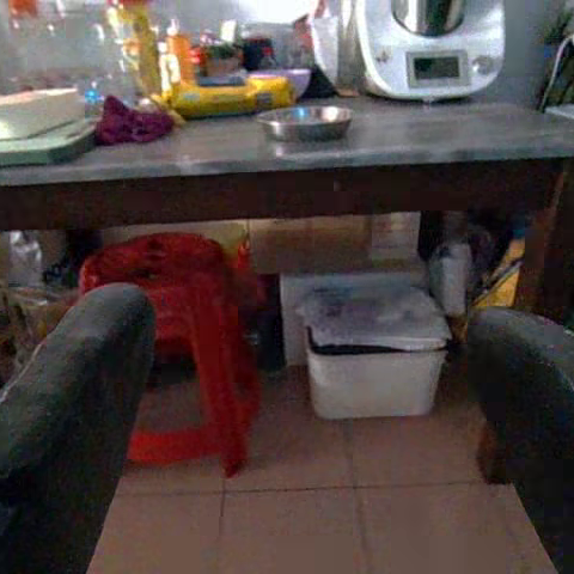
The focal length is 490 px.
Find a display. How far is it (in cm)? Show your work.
Location: (438, 68)
Edges: (415, 68), (459, 68)
Apparent span = 459 - 415 = 44 px
Actual span ≈ 8.6 cm
Distance from the camera = focal length × actual span / apparent span = 490 × 8.6 / 44 = 95.8 cm
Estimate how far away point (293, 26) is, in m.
1.130
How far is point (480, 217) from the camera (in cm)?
123.7
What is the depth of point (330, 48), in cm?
112.7
